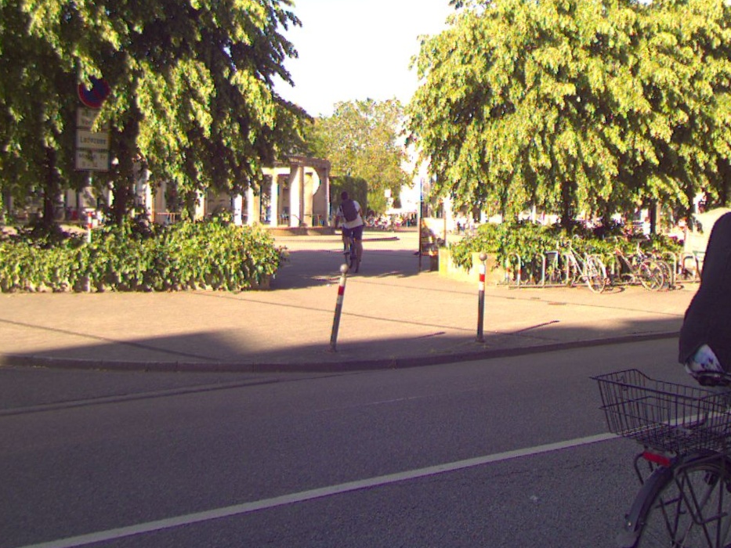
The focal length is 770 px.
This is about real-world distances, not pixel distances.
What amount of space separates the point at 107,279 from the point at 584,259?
358 inches

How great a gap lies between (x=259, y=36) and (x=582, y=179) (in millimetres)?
7038

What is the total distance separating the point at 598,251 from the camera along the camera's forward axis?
1670 cm

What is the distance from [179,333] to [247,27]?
265 inches

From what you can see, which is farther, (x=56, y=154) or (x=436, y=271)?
(x=436, y=271)

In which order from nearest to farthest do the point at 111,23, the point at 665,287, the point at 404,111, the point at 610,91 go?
the point at 665,287
the point at 111,23
the point at 610,91
the point at 404,111

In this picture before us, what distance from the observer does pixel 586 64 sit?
15.7 m

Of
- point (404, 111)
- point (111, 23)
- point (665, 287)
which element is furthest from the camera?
point (404, 111)

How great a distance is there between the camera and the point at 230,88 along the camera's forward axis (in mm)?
14210

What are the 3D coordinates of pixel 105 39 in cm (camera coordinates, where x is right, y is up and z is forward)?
(-442, 384, 1290)

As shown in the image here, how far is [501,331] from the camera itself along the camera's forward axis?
32.8 ft

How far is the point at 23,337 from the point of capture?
8.82 metres

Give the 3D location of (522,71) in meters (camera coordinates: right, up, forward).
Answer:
(3.16, 3.93, 15.23)

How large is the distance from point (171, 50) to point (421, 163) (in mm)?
5920

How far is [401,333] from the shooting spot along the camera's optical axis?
9.85m

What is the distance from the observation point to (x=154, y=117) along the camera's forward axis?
1312 centimetres

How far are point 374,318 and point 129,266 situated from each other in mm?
5058

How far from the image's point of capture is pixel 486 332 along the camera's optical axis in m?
9.88

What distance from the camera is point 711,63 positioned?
662 inches

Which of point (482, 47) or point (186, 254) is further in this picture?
point (482, 47)

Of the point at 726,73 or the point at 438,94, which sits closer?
the point at 438,94

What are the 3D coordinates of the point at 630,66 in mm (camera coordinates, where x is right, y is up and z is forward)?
(5654, 4241, 16058)

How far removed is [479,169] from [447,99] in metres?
1.64
